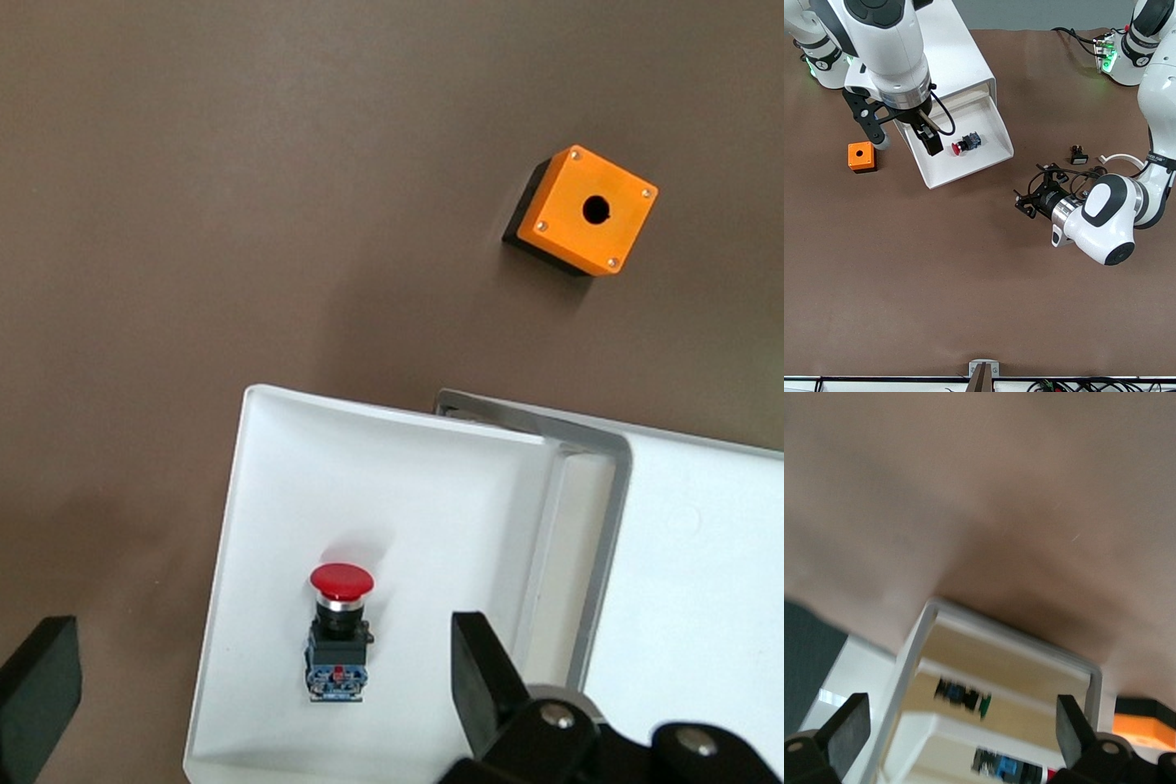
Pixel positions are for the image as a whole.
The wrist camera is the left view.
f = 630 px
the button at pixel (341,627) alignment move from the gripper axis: right: 3 centimeters / down: 10 centimeters
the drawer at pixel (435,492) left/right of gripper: right
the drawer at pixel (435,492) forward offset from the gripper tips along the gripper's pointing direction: 24 centimeters
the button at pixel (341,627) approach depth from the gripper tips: 20 centimeters
